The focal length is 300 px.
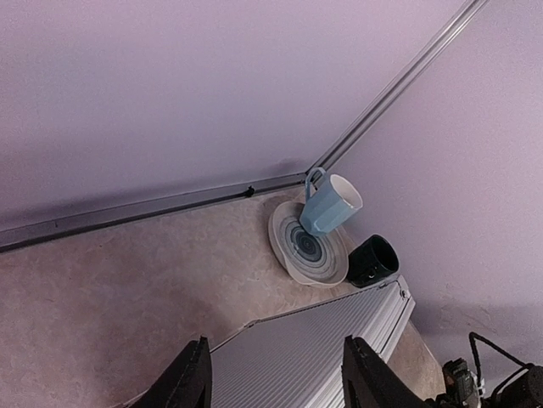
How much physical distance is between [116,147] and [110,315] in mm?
192

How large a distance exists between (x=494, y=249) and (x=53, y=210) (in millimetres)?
818

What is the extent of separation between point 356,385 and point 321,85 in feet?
1.493

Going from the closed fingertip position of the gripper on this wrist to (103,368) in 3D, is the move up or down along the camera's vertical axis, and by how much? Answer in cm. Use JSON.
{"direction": "down", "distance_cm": 12.4}

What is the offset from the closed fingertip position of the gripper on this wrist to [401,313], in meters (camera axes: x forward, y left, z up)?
(0.106, -0.095, -0.030)

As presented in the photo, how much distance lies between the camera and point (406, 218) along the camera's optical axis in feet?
2.226

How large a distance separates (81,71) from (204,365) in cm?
24.0

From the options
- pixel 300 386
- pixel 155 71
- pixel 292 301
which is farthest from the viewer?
pixel 292 301

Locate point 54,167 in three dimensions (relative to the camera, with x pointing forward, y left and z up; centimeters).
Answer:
(25.9, 23.1, 3.9)

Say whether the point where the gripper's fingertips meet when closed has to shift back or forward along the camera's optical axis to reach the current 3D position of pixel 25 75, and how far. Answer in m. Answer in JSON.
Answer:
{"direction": "forward", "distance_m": 0.066}

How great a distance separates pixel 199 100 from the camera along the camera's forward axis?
326 mm

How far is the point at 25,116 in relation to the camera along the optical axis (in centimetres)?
18.9

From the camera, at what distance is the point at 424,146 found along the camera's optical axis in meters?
0.621

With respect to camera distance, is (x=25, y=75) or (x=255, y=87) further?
(x=255, y=87)

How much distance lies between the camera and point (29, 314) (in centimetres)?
23.3

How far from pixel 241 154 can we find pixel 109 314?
12.80 inches

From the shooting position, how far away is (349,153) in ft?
2.458

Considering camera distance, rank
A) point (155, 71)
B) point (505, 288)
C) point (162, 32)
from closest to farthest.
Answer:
point (162, 32) → point (155, 71) → point (505, 288)

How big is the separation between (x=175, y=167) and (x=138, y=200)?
78 millimetres

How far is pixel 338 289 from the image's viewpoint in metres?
0.555

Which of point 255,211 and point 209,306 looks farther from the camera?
point 255,211

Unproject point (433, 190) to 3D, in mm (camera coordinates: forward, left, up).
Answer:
(624, -373, 32)

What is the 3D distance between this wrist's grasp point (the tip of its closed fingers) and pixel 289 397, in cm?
5.4

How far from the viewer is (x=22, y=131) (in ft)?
0.646

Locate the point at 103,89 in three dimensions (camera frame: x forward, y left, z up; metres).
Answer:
(0.229, 0.153, 0.104)

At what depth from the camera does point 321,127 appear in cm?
60.7

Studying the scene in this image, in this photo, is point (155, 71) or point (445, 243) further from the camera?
point (445, 243)
